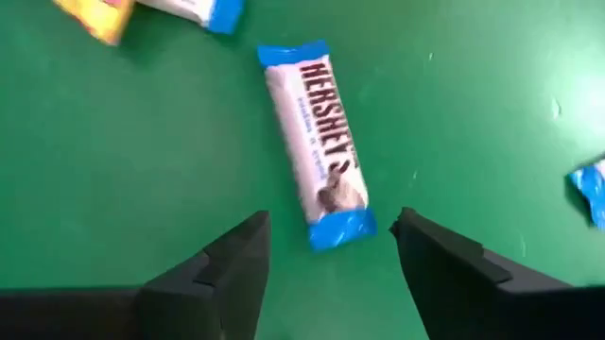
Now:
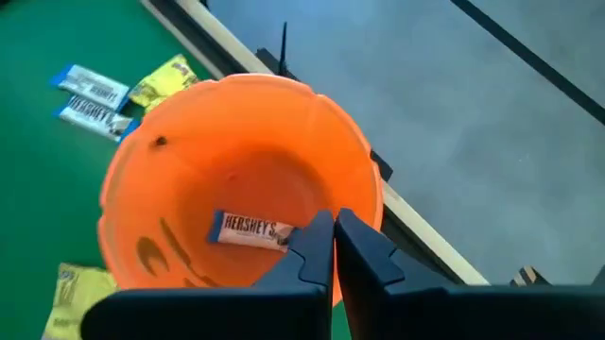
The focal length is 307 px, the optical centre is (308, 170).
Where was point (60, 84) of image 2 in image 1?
out of view
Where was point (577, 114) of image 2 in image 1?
out of view
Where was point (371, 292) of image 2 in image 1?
on the gripper
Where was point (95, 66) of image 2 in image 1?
out of view
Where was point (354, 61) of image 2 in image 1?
out of view
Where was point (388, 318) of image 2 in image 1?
on the gripper
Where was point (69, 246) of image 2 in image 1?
out of view
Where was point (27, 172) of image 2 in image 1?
out of view
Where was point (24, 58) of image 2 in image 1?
out of view
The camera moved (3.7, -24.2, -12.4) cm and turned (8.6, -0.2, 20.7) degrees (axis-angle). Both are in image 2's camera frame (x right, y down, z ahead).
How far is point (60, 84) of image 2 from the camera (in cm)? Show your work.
Match in image 1: out of view, so can't triangulate
Depth ≈ 33.4 cm
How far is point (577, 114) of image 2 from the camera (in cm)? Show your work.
Match in image 1: out of view, so can't triangulate
Depth ≈ 138.0 cm
